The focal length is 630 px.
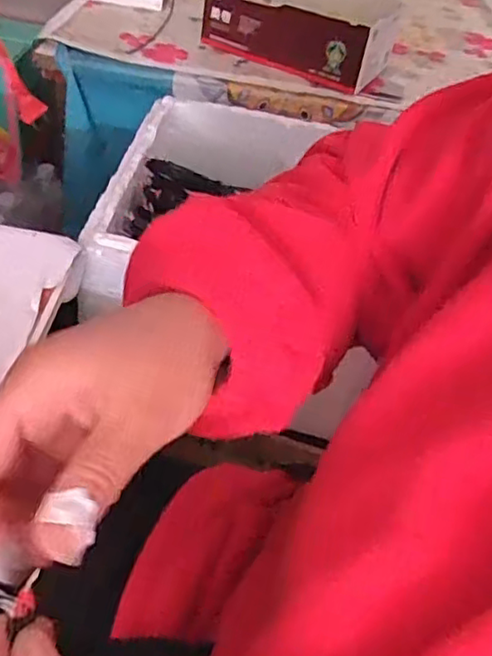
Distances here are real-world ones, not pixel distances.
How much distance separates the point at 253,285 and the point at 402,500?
0.101 meters

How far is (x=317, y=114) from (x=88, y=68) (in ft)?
1.040

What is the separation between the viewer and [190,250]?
28.5 cm

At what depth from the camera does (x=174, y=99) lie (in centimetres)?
82.2

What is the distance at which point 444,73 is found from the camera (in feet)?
3.049

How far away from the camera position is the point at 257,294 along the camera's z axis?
0.278m

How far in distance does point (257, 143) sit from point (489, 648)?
747mm

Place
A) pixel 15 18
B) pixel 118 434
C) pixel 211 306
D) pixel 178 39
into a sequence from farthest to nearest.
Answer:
1. pixel 15 18
2. pixel 178 39
3. pixel 211 306
4. pixel 118 434

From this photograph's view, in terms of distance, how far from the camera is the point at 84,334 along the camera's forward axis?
0.832 ft

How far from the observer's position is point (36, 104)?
58.6 centimetres

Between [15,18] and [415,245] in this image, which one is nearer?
[415,245]

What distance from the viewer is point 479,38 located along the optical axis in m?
1.055

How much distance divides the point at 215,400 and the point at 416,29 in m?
0.953

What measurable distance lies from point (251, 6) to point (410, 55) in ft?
0.924

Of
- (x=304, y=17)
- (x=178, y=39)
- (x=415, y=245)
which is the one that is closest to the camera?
(x=415, y=245)

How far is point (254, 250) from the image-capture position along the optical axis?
0.909ft

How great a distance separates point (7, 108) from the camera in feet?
3.144

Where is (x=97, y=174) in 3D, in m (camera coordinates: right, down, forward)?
(-0.232, -0.241, 0.947)

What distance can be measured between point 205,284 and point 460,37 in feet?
3.219

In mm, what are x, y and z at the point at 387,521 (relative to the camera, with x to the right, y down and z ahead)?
(51, 70, 250)

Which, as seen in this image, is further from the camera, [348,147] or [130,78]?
[130,78]

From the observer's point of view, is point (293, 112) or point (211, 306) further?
point (293, 112)

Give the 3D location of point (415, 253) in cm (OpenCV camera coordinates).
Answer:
(8.4, -3.9, 32.4)
